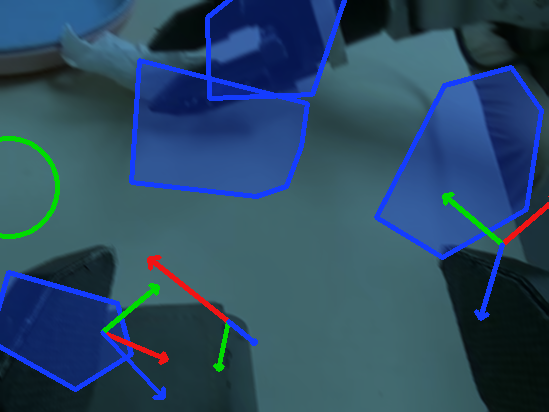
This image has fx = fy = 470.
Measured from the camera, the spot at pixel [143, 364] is 148 mm away.
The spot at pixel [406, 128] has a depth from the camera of 323 mm.
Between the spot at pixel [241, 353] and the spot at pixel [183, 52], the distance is 199 mm.
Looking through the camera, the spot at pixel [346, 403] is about 185 mm away.
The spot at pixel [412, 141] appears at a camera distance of 314 mm.
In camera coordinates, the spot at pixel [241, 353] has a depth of 166 mm.
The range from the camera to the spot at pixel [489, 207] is 282 mm.
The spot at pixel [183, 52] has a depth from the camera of 290 mm.
